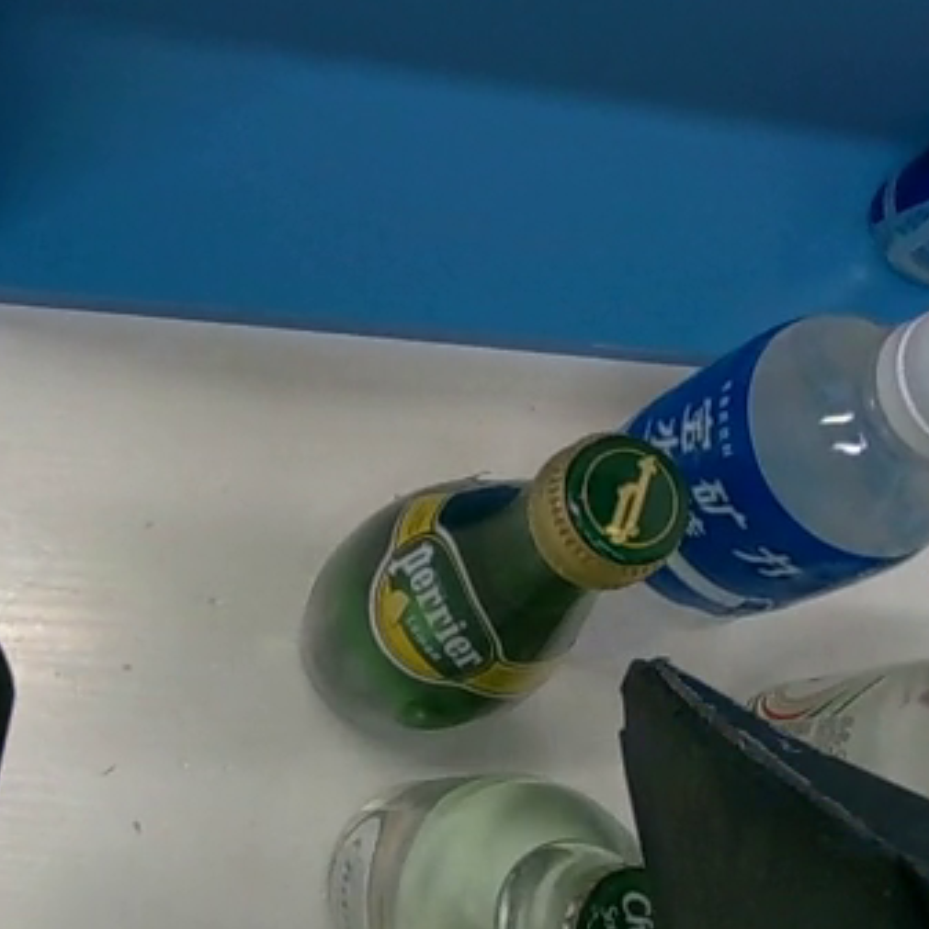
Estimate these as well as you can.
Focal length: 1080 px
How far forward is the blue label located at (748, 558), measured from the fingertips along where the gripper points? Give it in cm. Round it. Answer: 8 centimetres
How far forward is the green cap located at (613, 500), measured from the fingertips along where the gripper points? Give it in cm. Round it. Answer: 5 centimetres
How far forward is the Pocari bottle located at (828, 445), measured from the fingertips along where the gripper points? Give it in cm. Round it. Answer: 8 centimetres
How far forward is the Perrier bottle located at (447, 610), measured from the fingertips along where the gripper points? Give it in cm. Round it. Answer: 6 centimetres
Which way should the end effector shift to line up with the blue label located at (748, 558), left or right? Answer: right
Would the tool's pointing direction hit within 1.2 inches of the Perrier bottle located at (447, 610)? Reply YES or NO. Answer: NO
